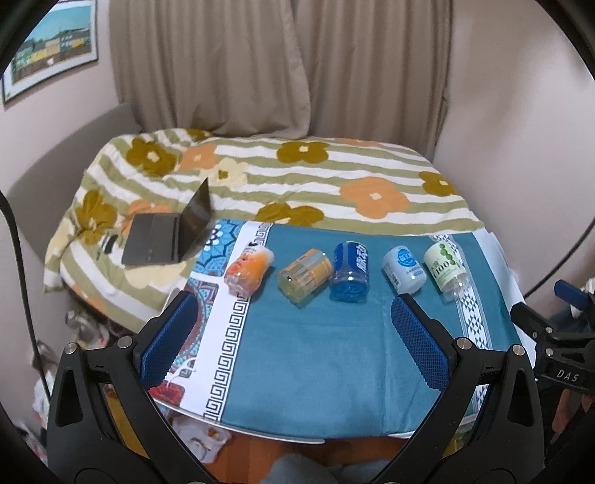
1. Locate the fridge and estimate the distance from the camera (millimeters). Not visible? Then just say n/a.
n/a
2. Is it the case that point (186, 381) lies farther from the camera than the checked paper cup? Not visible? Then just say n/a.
n/a
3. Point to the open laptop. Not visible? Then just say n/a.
(169, 233)
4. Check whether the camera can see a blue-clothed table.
Yes.
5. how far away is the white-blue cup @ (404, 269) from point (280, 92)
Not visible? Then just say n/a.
Roughly 1236 millimetres.
